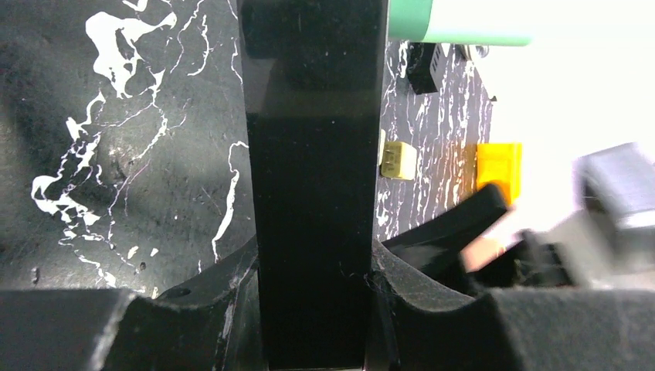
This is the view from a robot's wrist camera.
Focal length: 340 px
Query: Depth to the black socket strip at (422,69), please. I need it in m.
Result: Roughly 0.430 m.
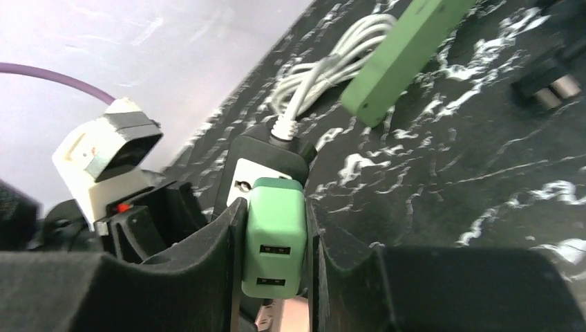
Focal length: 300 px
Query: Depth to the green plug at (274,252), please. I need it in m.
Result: Roughly 0.119 m.
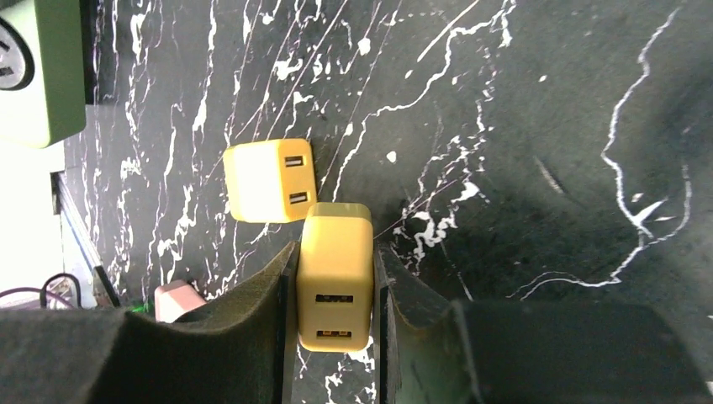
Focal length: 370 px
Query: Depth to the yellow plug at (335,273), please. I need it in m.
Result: Roughly 0.118 m.
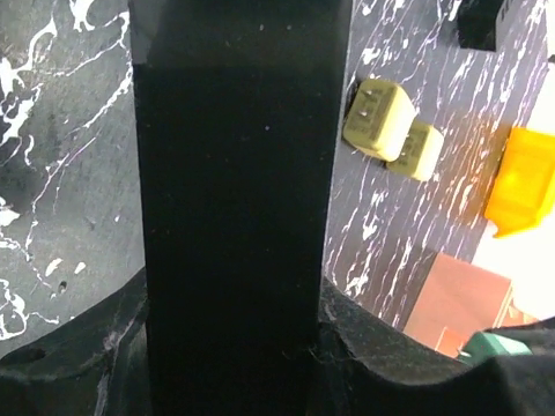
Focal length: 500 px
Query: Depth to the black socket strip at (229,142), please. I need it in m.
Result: Roughly 0.079 m.
